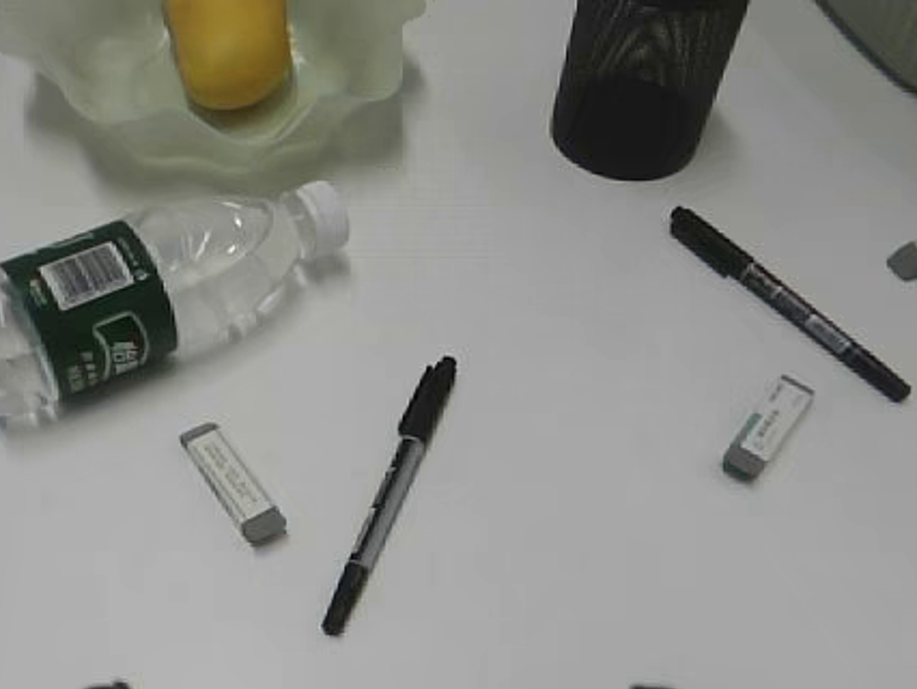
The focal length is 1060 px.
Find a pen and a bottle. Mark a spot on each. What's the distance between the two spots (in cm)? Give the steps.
Pen: at (692, 231), depth ≈ 50.8 cm
Bottle: at (46, 324), depth ≈ 40.6 cm
Offset across the image ≈ 28.6 cm
Depth offset = 50.8 − 40.6 = 10.2 cm
Straight-line distance = √(offset across the image² + depth offset²) = √(28.6² + 10.2²) = 30.4 cm
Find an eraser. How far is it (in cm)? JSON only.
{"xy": [784, 408], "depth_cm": 44.4}
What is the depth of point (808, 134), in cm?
56.7
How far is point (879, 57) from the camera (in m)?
0.61
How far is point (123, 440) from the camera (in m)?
0.44
